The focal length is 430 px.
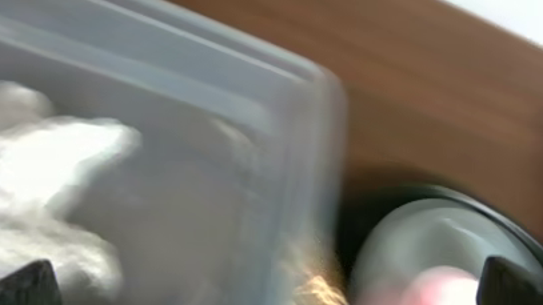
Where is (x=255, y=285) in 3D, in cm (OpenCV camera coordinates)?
(-1.1, 9.4, 31.0)

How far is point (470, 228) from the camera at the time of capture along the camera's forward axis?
387 mm

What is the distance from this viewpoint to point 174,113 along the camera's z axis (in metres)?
0.33

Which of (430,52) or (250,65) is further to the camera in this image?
(430,52)

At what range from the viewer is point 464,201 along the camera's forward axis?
1.295 feet

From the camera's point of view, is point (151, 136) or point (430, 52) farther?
point (430, 52)

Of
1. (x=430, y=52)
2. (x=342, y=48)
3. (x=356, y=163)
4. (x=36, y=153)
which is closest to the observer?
(x=36, y=153)

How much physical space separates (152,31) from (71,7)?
0.05 metres

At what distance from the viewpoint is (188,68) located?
31.2 cm

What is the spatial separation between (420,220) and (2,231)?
1.009 feet

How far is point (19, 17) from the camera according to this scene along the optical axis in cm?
29.7

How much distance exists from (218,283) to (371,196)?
15.2 cm

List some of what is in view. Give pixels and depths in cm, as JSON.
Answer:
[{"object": "crumpled tissue", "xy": [3, 187], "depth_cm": 24.5}]

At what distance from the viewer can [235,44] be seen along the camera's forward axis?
0.26m

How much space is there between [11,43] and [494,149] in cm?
44.7

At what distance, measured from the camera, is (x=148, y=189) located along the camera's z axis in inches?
12.28

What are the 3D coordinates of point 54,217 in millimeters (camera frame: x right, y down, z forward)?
(-132, 40, 265)

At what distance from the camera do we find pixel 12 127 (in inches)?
10.41
